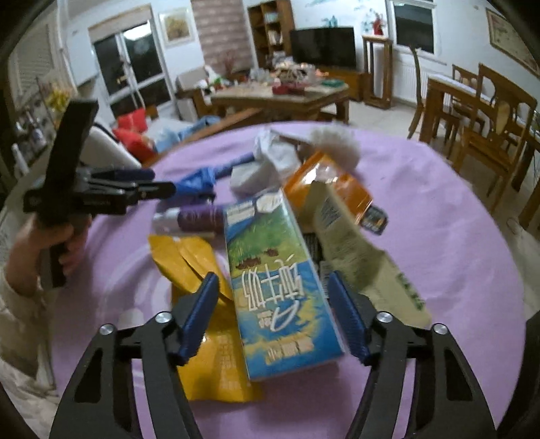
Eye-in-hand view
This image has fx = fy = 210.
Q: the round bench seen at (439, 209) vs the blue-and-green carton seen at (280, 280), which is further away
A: the round bench
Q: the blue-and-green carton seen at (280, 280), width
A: 0.049 m
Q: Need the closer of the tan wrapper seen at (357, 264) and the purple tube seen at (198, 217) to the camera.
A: the tan wrapper
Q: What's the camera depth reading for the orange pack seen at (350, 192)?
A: 0.191 m
